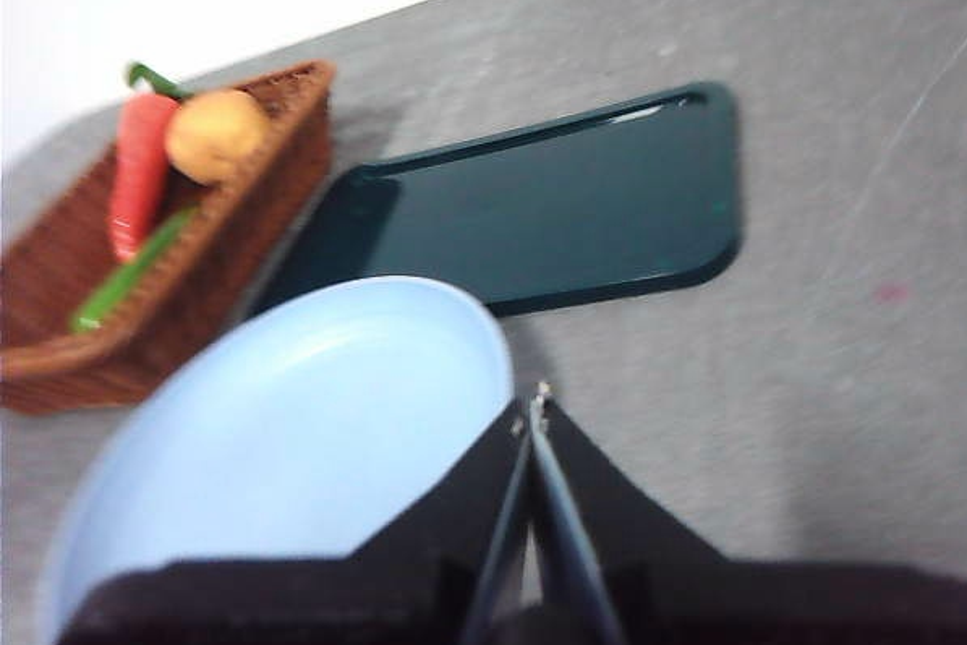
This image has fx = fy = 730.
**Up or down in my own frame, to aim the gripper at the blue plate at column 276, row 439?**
down

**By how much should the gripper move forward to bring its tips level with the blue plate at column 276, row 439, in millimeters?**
173 millimeters

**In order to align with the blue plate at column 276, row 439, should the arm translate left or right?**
left

